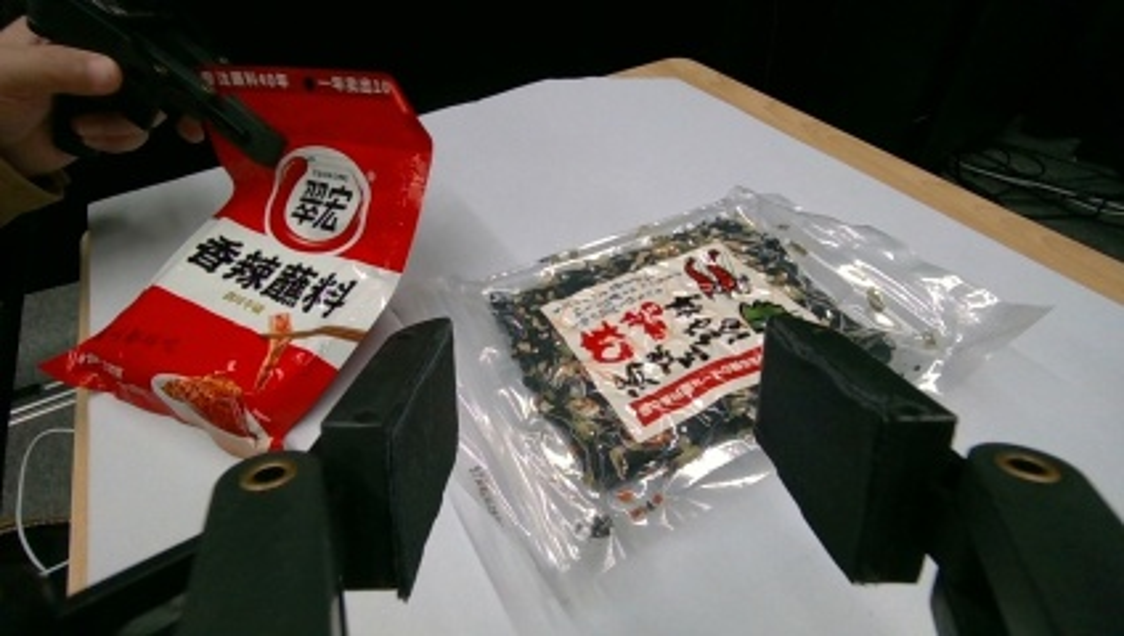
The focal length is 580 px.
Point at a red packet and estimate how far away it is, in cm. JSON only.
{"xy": [266, 290], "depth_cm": 31.1}
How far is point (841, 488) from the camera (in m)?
0.08
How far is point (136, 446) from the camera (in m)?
0.28
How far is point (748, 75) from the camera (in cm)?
144.7
